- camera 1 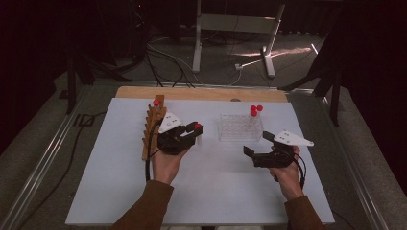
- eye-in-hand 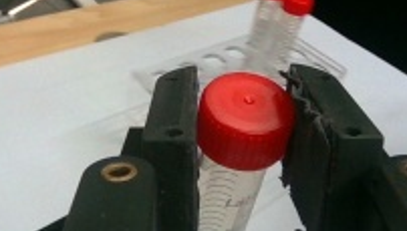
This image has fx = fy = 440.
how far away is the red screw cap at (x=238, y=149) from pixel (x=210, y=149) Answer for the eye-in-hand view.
approx. 6 mm
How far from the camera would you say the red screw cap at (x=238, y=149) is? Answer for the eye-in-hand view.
approx. 83 mm
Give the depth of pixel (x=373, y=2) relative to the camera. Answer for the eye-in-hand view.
approx. 1076 mm
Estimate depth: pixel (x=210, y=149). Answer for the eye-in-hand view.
approx. 86 mm
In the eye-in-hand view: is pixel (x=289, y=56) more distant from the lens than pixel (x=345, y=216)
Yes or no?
yes
